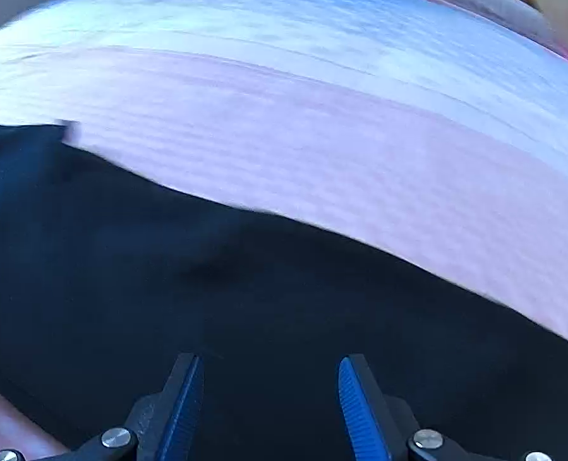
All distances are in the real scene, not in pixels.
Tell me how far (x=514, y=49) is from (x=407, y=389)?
3.344ft

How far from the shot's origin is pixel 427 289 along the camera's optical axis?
21.0 cm

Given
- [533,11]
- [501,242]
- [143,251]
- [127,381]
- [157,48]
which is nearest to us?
[127,381]

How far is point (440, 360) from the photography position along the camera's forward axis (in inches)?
7.00

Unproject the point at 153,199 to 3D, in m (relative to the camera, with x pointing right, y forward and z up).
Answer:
(-0.083, 0.238, 0.020)

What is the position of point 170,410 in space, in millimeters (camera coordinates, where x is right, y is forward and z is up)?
(-27, 82, -42)

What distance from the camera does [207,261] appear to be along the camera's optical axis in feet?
0.675

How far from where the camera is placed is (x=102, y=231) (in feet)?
0.706

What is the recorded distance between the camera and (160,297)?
0.188 meters

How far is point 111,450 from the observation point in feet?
0.212

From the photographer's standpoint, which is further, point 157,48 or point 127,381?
point 157,48

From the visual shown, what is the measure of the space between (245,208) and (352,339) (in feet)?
0.342

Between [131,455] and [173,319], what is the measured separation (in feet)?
0.385

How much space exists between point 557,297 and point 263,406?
0.209 metres

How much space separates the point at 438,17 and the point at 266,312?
0.985 meters

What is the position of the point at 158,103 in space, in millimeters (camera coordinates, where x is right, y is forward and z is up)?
(-119, 346, 123)

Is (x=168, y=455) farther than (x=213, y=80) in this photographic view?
No

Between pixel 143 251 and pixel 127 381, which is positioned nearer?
pixel 127 381

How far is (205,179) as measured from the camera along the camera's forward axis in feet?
0.889

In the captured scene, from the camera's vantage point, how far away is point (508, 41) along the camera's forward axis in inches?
34.58

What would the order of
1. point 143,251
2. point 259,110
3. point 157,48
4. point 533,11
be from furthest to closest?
point 533,11, point 157,48, point 259,110, point 143,251

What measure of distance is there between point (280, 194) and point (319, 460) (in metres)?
0.172

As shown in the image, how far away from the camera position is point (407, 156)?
1.047 ft
